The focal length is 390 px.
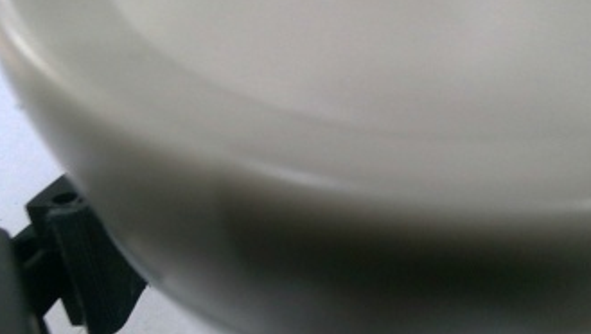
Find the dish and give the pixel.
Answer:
(379, 157)

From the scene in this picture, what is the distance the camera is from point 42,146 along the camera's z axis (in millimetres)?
199

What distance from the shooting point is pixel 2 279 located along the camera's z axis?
6.6 centimetres

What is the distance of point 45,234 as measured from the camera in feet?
0.25

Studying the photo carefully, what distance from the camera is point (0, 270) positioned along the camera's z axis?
0.07 meters

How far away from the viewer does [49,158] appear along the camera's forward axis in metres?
0.20

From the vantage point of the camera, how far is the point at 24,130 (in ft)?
0.68

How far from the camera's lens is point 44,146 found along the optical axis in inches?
7.78
